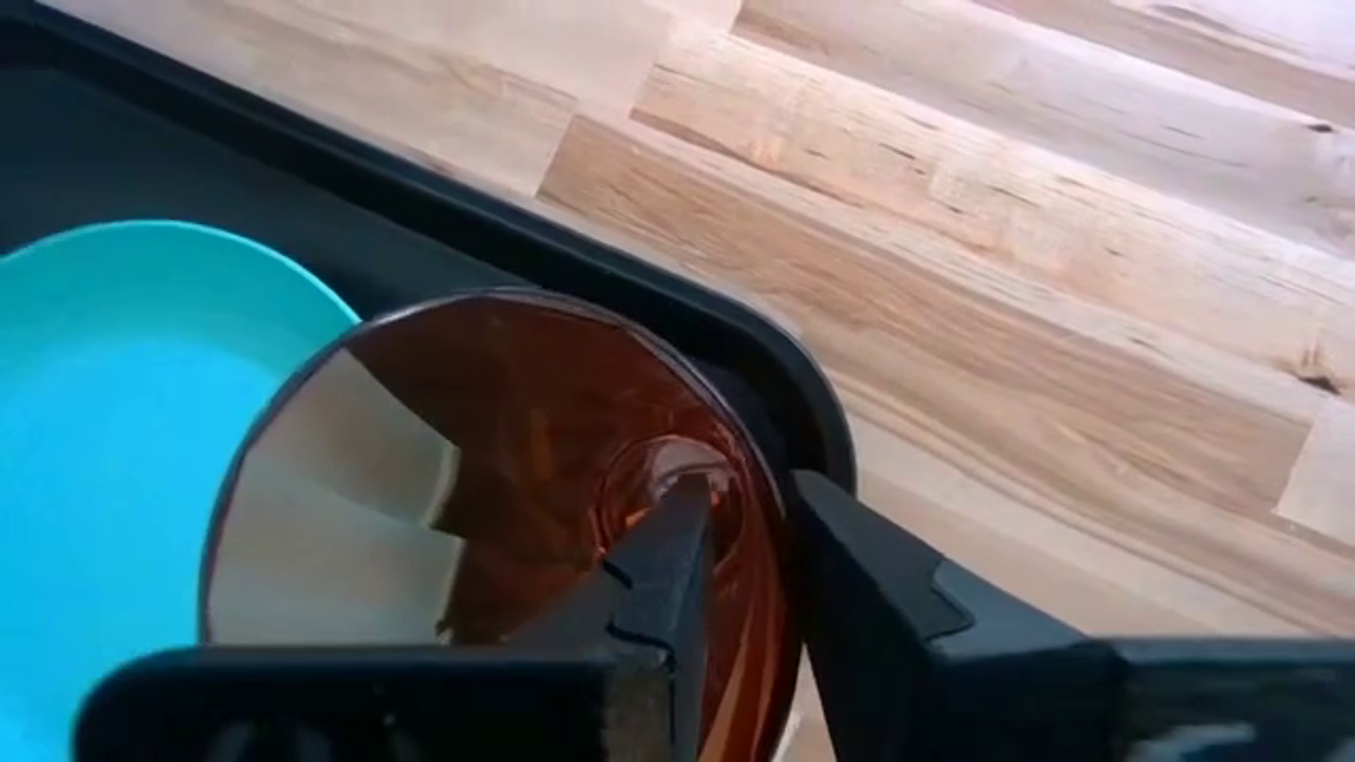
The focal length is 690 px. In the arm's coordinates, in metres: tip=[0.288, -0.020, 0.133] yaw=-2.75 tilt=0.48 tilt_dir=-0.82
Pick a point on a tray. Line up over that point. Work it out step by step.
Tray: pixel (134, 138)
Spot straight below the gripper: (792, 470)
Offset right in the image ≈ -0.284 m
Offset up in the image ≈ 0.140 m
Image right, in the arm's axes = (cos(yaw), sin(yaw)) = (cos(-2.75), sin(-2.75)) = (-0.924, -0.382)
Image up, in the arm's axes = (-sin(yaw), cos(yaw)) = (0.382, -0.924)
Move = offset right × image right + offset up × image up = -0.284 × (-0.924, -0.382) + 0.140 × (0.382, -0.924) = (0.316, -0.021) m
Goal = tip + move = (0.288, -0.020) + (0.316, -0.021) = (0.604, -0.041) m
Distance to move = √(0.316² + (-0.021)²) = 0.317 m
Lined up already (within 0.02 m)? 0.317 ≥ 0.02, so no
